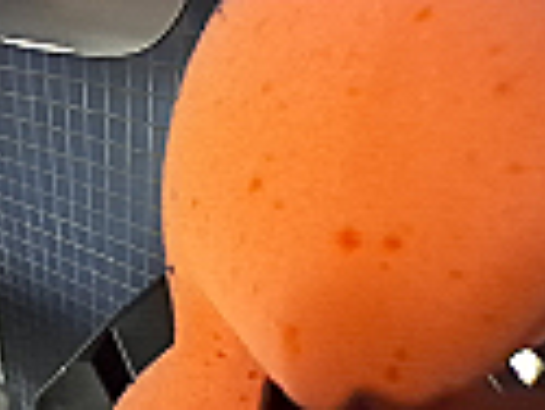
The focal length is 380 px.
Question: I need to know if the spot at pixel (154, 324) is closer than 30 cm to the camera. (Y/N)
Answer: N

Question: what depth is the blue tiled floor at (71, 185) at
Report lengths in centimetres. A rough figure will do. Reply in plain English.
Answer: The distance from the camera to the blue tiled floor at (71, 185) is 79 cm.

Question: What's the straight distance from the spot at pixel (154, 324) over to the blue tiled floor at (71, 185) (centimetres)? A rough figure will do. Reply in plain English.
Answer: Between the spot at pixel (154, 324) and the blue tiled floor at (71, 185), the distance is 47 cm.

Question: Does the spot at pixel (37, 58) sit beyond the 40 cm mark from the camera? (Y/N)
Answer: Y

Question: How far into the scene is the spot at pixel (111, 220), counting from the camera (centimetres)? A rough figure will do. Reply in plain English.
Answer: The spot at pixel (111, 220) is at a depth of 77 cm.

